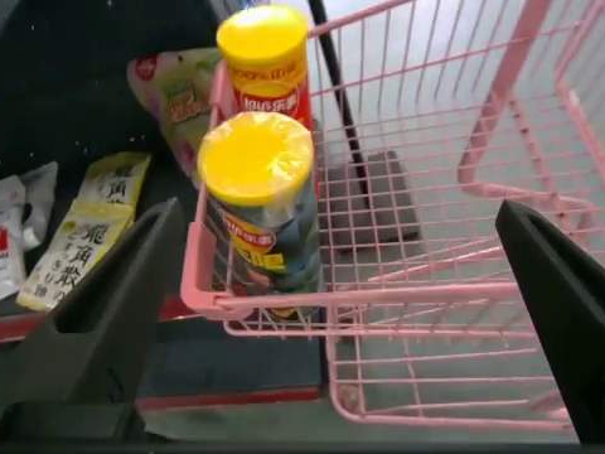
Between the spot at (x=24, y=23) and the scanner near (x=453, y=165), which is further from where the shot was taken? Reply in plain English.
I don't see any scanner in this image.
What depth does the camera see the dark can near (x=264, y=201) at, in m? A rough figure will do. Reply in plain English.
Maybe 0.23 metres.
